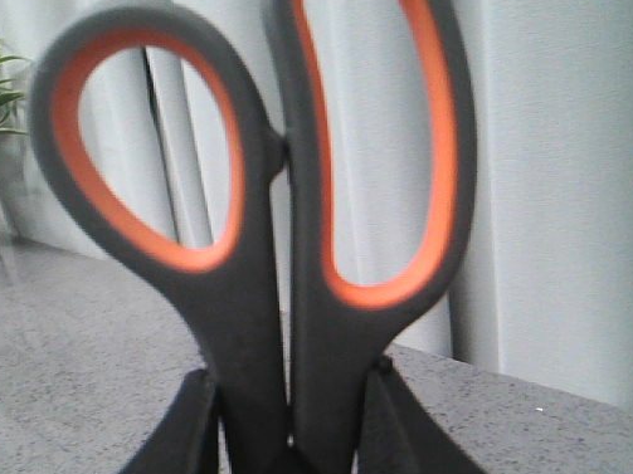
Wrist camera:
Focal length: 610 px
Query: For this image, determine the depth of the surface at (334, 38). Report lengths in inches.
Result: 17.5 in
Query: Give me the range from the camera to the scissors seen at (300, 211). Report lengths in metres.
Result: 0.098 m
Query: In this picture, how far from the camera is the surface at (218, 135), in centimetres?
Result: 56.1 cm
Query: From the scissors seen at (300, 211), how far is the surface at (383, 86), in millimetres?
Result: 355 mm
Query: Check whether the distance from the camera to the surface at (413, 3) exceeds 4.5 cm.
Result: Yes
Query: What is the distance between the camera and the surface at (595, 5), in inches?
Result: 13.3 in
